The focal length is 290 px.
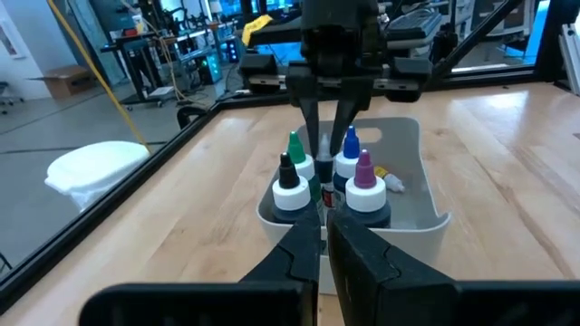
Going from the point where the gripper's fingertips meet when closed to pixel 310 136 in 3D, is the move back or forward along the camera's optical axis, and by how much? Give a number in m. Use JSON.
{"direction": "forward", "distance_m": 0.175}

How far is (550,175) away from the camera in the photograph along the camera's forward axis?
346mm

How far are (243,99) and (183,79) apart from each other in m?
3.377

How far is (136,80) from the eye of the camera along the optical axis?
3600 mm

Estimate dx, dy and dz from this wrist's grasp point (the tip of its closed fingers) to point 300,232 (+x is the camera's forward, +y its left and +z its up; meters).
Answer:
(-0.025, 0.008, 0.000)

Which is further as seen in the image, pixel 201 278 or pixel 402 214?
pixel 402 214

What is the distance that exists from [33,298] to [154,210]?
0.147 metres

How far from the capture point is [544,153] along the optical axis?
1.263 ft

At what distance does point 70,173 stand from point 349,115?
119.7 centimetres

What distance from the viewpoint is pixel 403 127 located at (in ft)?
1.131

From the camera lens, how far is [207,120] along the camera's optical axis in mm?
677

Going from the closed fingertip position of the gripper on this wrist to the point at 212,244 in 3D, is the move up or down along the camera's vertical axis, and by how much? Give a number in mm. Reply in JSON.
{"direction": "down", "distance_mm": 68}

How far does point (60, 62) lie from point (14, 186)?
11.647 feet

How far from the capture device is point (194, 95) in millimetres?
3618

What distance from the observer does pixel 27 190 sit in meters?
2.202

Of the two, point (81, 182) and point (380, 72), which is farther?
point (81, 182)

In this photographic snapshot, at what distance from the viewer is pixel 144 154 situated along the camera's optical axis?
3.717ft

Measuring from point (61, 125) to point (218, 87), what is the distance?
6.545 ft

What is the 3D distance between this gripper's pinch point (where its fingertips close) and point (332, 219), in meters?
0.014

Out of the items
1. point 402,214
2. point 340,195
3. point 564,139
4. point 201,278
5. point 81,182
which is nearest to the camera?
point 340,195

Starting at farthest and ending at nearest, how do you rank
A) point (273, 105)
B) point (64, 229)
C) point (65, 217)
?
point (65, 217)
point (273, 105)
point (64, 229)

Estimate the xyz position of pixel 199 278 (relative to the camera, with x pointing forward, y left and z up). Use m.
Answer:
(0.286, 0.090, -0.110)

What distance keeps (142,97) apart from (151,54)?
53.8cm

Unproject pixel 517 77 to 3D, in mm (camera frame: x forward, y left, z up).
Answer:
(616, -476, 188)

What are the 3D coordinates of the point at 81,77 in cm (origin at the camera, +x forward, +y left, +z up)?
(472.8, 343.4, 144.6)

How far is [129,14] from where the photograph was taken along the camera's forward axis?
11.307 ft

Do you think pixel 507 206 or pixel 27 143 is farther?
pixel 27 143
